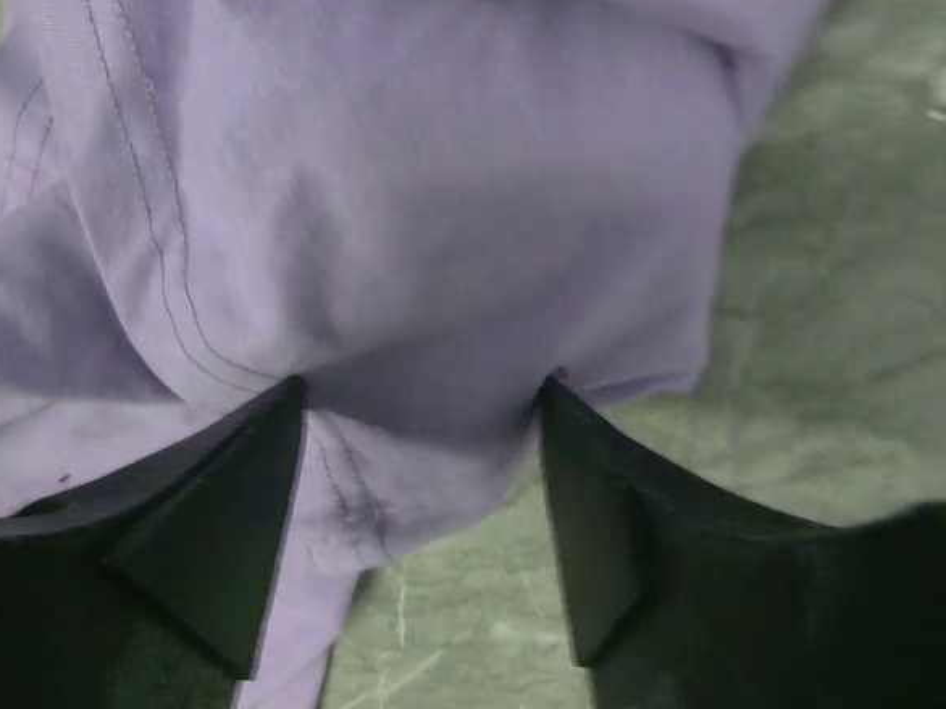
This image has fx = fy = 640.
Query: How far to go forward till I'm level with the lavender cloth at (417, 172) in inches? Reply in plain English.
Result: Something like 0.7 inches.
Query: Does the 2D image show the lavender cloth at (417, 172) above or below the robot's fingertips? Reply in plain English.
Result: In the 2D image, the lavender cloth at (417, 172) is above the robot's fingertips.
